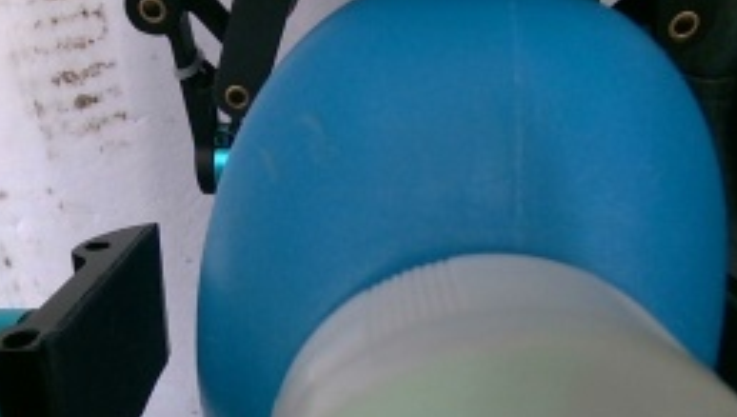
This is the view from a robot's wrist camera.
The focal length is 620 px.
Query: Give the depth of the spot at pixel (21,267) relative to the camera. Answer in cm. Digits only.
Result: 28.1
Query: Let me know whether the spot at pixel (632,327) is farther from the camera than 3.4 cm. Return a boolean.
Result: True
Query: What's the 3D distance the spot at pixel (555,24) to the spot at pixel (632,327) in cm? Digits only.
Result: 4.2
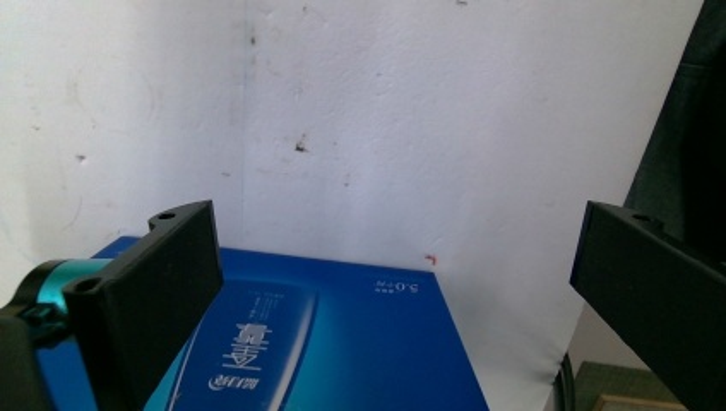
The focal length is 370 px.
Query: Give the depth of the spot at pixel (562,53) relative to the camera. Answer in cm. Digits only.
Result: 25.4
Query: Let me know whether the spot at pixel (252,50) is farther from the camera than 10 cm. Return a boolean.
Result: True
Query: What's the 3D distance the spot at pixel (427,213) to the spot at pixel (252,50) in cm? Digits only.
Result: 17.0
